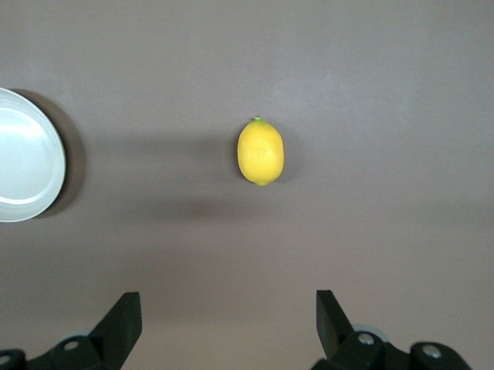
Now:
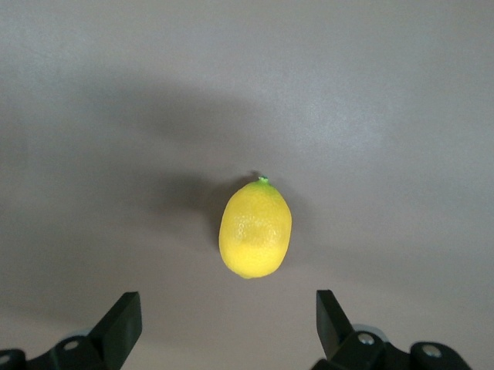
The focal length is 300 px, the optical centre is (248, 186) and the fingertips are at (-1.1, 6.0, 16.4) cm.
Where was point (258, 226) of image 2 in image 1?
[258, 143]
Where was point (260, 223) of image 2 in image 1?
[259, 141]
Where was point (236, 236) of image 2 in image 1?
[247, 154]
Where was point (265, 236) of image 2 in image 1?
[264, 148]
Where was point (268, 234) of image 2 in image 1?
[266, 147]
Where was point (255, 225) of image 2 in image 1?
[257, 143]
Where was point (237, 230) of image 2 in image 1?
[246, 150]
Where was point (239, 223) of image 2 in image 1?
[247, 145]
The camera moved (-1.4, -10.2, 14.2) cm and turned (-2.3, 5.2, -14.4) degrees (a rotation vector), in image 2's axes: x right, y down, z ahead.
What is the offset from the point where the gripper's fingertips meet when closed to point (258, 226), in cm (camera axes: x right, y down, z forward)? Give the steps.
In image 1: (258, 143)
Lens distortion: small
With the camera's turn undone = (258, 143) rotated by (2.3, -5.2, 14.4) degrees = (243, 131)
Disparity in y = 131 − 226 = -95 px
Pixels from centre = 131 − 186 = -55 px
Depth = (focal length × move down − pixels from centre × move ahead) / disparity = (300 × (-10.2) − (-55) × 14.2) / (-95) = (-3060 − (-781)) / (-95) = -2279 / (-95) = 24.0 cm
Right of the camera = (x − centre x) × depth / focal length = (258 − 248) × 24.0 / 300 = 0.8 cm
Down from the camera = (y − centre y) × depth / focal length = (226 − 186) × 24.0 / 300 = 3.2 cm
From the fingertips = (right, down, depth) − fingertips = (0.8, 3.2, 24.0) − (-1.1, 6.0, 16.4) = (1.9, -2.8, 7.6) cm
Is that point where the fingertips would close? no
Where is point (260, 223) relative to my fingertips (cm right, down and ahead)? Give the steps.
In image 1: (259, 141)
Lens distortion: small
With the camera's turn undone = (259, 141) rotated by (2.3, -5.2, 14.4) degrees = (244, 130)
Disparity in y = 130 − 223 = -93 px
Pixels from centre = 130 − 186 = -56 px
Depth = (focal length × move down − pixels from centre × move ahead) / disparity = (300 × (-10.2) − (-56) × 14.2) / (-93) = (-3060 − (-795.2)) / (-93) = -2264.8 / (-93) = 24.4 cm
Right of the camera = (x − centre x) × depth / focal length = (260 − 248) × 24.4 / 300 = 1.0 cm
Down from the camera = (y − centre y) × depth / focal length = (223 − 186) × 24.4 / 300 = 3.0 cm
From the fingertips = (right, down, depth) − fingertips = (1.0, 3.0, 24.4) − (-1.1, 6.0, 16.4) = (2.1, -3.0, 8.0) cm
Is that point where the fingertips would close? no
